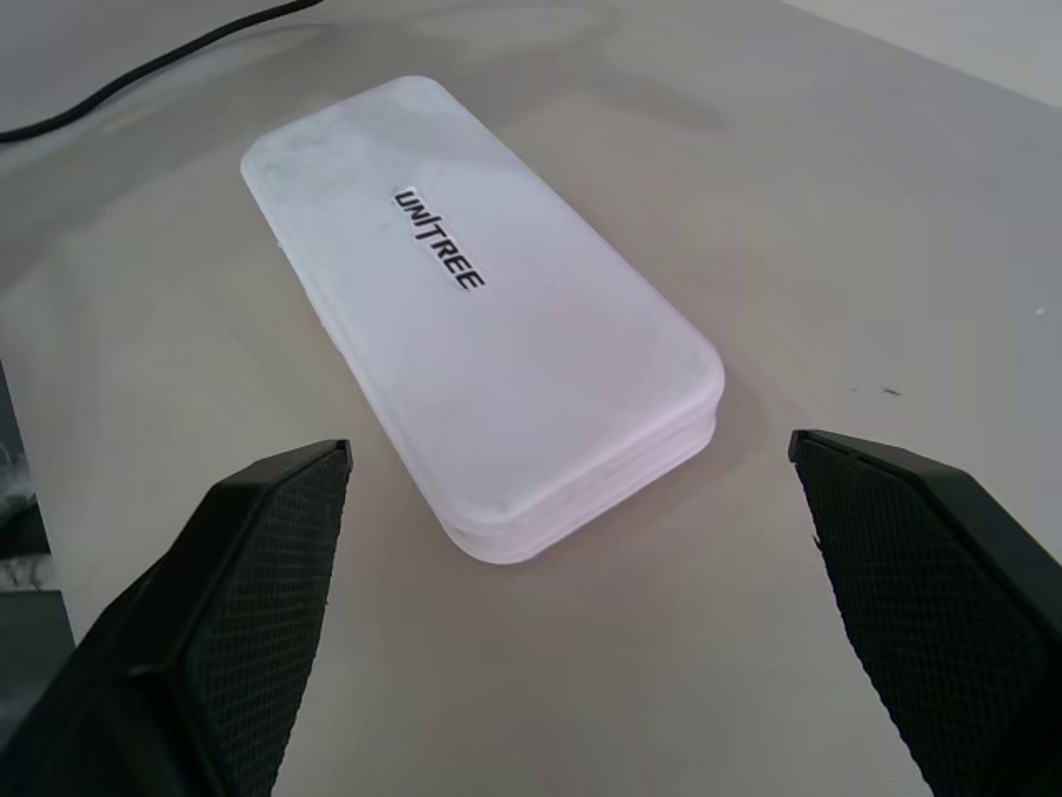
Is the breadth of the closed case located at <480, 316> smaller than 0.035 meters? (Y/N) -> N
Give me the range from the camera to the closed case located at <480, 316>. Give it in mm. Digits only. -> 182
